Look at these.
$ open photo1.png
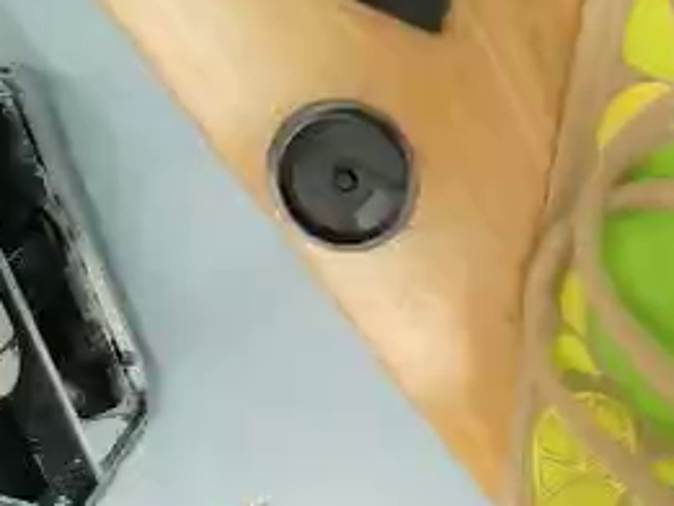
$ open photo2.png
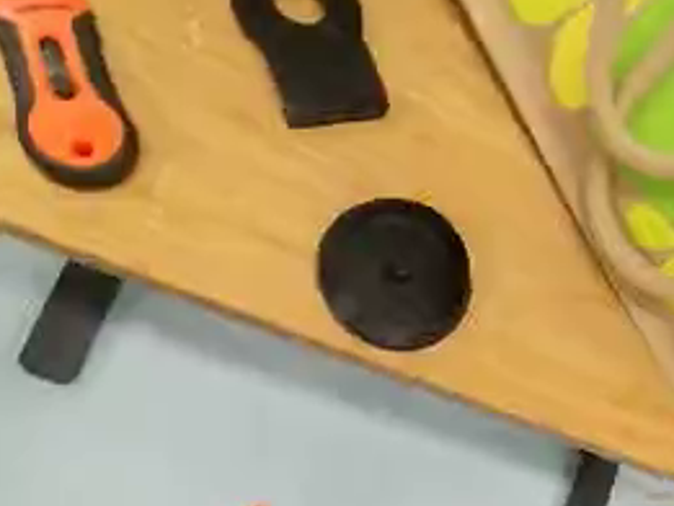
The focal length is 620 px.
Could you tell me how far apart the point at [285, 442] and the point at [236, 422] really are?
7.9 centimetres
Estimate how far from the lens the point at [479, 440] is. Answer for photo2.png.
105.7 centimetres
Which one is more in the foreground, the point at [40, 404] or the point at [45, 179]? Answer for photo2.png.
The point at [45, 179]
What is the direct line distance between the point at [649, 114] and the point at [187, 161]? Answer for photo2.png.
26.4 centimetres
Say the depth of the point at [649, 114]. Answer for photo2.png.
36.9 centimetres
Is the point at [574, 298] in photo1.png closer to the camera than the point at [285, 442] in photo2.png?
Yes
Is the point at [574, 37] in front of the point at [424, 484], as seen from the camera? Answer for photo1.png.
Yes
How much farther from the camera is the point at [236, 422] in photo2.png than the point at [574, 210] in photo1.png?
61.5 centimetres
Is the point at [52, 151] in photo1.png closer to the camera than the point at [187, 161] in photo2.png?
No
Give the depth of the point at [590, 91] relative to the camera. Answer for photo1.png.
39.0 centimetres
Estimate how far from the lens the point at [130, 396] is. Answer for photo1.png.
117.7 centimetres
